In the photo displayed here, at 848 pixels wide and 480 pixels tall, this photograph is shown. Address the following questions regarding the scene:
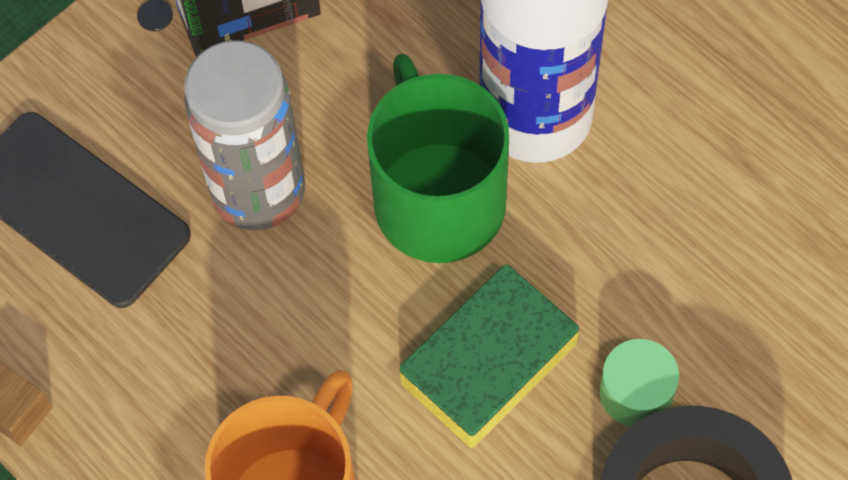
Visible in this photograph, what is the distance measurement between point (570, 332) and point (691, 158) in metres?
0.161

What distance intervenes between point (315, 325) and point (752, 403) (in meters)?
0.279

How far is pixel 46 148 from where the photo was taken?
1263 mm

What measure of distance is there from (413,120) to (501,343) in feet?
0.516

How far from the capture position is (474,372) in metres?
1.172

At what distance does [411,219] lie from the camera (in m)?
1.179

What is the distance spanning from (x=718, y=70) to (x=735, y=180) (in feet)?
0.270

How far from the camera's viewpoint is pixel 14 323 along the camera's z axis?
1222 mm

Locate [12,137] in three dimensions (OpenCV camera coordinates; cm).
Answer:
(-27.3, -6.8, 126.7)

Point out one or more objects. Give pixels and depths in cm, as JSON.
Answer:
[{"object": "jar", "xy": [245, 134], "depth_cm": 112.5}, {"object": "mug", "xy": [438, 158], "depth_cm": 125.9}]

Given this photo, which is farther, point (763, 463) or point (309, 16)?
point (309, 16)

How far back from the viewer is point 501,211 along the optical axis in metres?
1.221

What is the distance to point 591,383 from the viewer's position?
1.198 m

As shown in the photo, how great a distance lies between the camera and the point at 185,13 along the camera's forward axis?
1246 mm

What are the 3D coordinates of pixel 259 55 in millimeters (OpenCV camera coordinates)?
(-97, -109, 1127)

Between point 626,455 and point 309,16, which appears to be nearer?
point 626,455

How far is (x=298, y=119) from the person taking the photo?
1.278m

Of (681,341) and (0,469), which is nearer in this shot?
(681,341)
